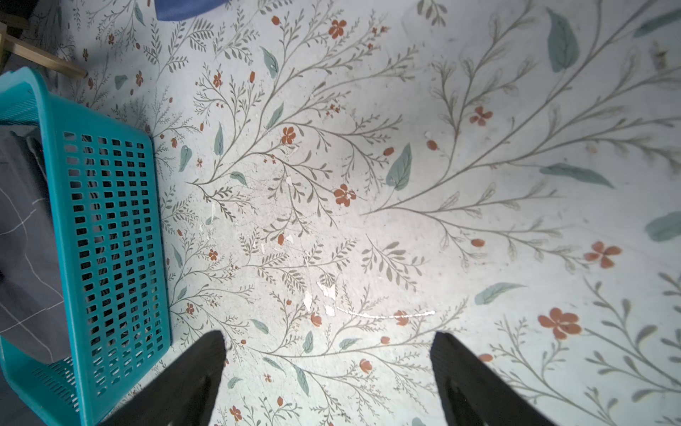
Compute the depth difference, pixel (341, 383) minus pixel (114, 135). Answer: -3.4 cm
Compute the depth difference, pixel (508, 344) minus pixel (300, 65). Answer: -4.4 cm
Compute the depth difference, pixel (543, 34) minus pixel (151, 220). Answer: -16.1 cm
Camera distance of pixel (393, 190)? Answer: 18.7 cm
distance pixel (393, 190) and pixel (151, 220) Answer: 29.9 cm
